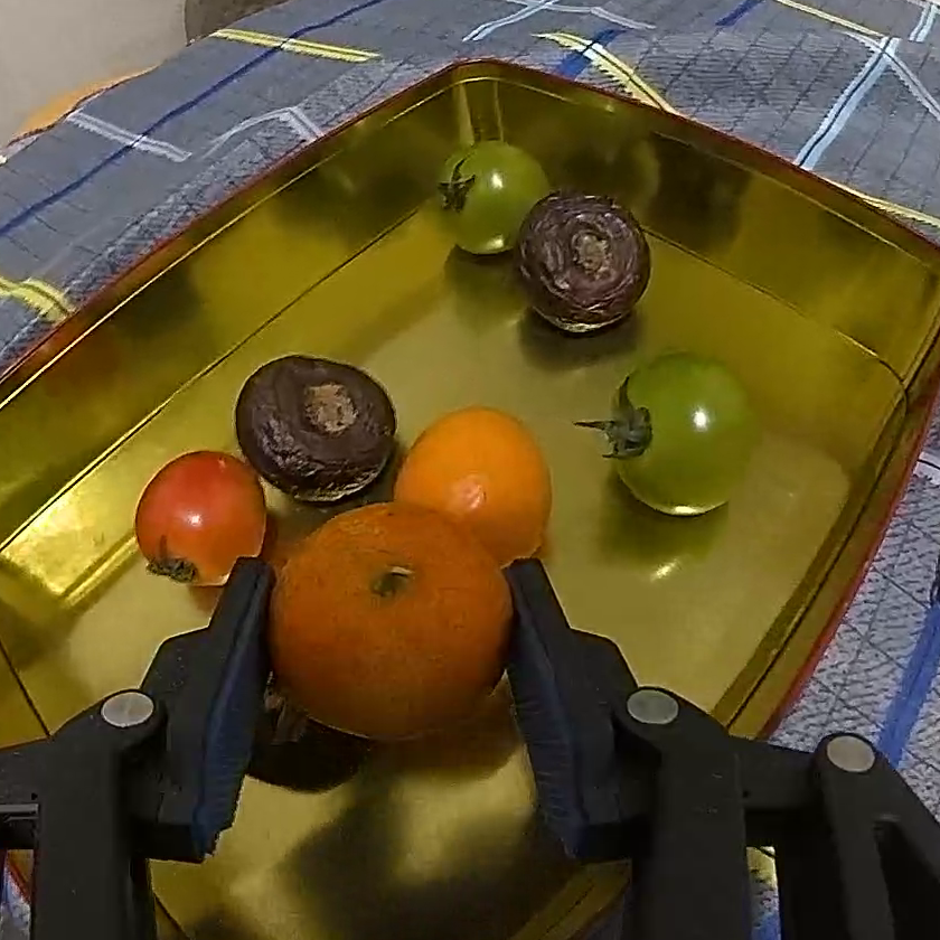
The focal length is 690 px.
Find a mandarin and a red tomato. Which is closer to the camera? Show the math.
Mandarin: pixel (391, 628), depth ~ 9.5 cm
Red tomato: pixel (203, 516), depth ~ 15.0 cm
Depths: 9.5 < 15.0
Closer to the camera: mandarin
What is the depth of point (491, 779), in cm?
12.9
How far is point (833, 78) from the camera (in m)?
0.237
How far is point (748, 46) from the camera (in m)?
0.240
